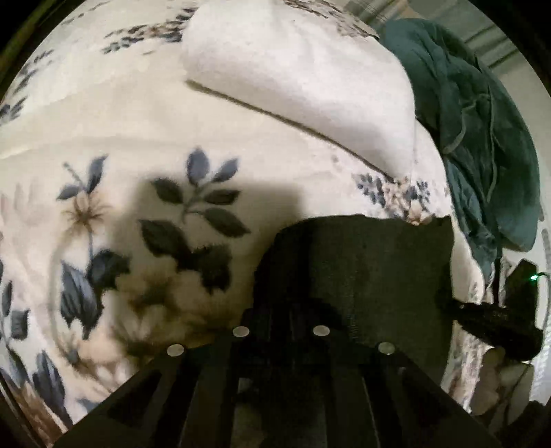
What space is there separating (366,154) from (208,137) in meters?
0.159

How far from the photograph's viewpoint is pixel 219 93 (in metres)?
0.153

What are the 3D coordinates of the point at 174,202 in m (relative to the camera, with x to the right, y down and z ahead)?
(-0.066, -0.020, 0.121)

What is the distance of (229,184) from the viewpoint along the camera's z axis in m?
0.141

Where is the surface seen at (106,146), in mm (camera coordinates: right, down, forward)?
(-122, -61, 103)

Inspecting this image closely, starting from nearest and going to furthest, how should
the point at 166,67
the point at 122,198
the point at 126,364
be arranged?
1. the point at 126,364
2. the point at 122,198
3. the point at 166,67

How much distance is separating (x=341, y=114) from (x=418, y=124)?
13.22 inches

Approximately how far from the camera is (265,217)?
0.146m

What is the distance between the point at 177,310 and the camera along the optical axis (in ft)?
0.349

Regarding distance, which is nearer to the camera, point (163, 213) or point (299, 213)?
point (163, 213)

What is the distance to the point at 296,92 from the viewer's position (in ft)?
0.492

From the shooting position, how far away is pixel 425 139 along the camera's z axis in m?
0.339

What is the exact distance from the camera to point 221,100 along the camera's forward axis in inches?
6.03

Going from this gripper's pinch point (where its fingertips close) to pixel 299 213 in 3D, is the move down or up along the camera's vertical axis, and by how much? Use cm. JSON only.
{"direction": "up", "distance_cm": 5.0}

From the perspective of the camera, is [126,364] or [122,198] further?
[122,198]

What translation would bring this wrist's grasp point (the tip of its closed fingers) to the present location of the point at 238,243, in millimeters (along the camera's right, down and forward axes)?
(-25, -28, 3)

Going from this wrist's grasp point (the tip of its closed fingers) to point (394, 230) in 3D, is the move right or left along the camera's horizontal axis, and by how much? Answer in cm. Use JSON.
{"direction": "right", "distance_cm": 11.8}

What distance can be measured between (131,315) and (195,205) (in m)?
0.080

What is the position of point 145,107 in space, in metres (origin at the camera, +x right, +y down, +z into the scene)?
(-0.105, -0.100, 0.121)

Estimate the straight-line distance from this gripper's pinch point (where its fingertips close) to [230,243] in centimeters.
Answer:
4.2

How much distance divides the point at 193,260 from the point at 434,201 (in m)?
0.361

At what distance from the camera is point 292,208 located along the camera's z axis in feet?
0.521

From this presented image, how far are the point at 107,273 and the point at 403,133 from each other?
0.926ft

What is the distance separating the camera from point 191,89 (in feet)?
0.465

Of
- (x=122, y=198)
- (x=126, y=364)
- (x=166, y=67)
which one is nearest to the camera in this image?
(x=126, y=364)

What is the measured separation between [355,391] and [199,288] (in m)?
0.098

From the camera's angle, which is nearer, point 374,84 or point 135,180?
point 135,180
